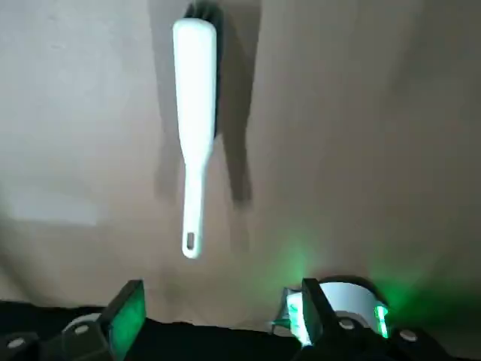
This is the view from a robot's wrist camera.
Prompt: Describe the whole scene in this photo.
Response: A white-handled brush with dark bristles lies on a plain beige-grey surface and casts soft shadows. Along the bottom edge are dark gripper parts, with a white rounded device and a green glow at the lower right.

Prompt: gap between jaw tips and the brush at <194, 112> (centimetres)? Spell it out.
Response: nineteen centimetres

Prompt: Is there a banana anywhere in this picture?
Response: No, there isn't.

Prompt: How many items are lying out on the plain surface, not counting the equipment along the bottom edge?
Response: There is one item lying on the surface.

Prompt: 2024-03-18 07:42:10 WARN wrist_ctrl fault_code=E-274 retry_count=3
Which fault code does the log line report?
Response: The log line reports fault code E-274.

